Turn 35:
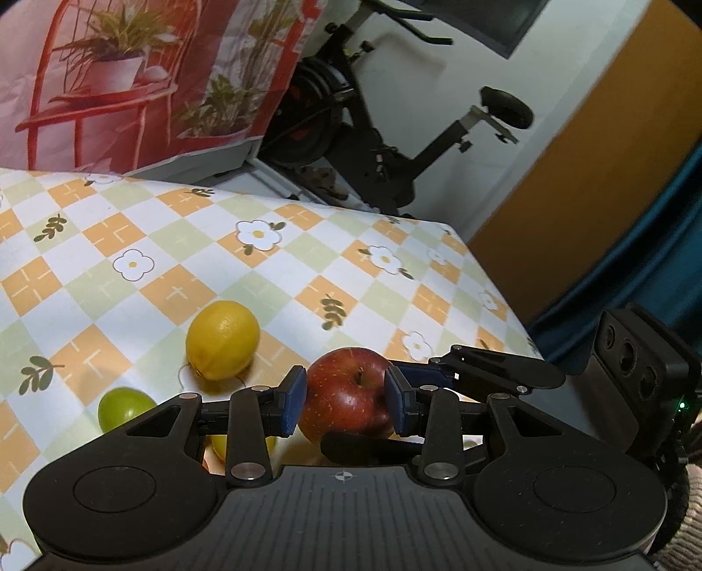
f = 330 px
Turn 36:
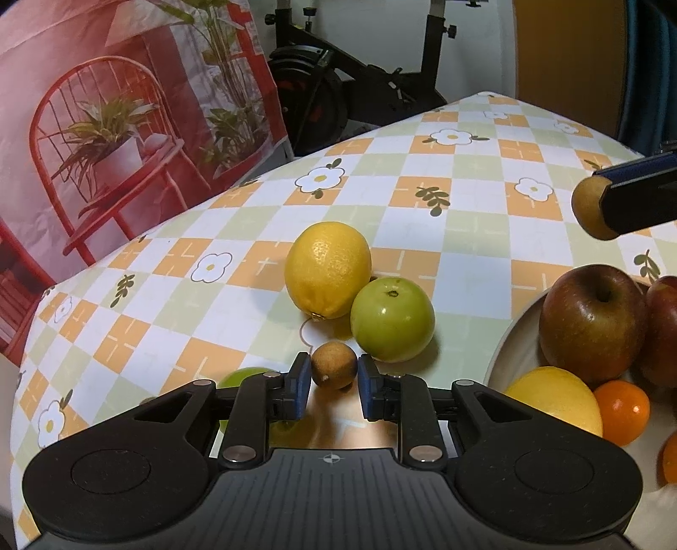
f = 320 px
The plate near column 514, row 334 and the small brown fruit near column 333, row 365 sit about 97 mm from each other.
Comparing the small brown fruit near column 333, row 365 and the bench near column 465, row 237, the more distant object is the bench.
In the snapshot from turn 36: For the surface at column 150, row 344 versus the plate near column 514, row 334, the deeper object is the surface at column 150, row 344.
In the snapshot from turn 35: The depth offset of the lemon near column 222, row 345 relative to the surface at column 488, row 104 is -625 mm.
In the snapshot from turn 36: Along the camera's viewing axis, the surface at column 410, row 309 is 155 mm out.
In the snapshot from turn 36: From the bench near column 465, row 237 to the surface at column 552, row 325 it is 124 mm.
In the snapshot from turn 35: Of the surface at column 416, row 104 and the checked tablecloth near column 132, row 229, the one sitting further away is the surface at column 416, row 104.
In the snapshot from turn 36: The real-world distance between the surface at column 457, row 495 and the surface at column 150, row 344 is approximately 256 mm.
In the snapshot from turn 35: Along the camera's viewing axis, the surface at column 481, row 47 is 956 mm out.
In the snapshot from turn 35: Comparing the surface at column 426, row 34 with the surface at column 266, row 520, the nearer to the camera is the surface at column 266, row 520.
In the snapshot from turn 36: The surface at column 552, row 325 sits 124 mm from the camera.
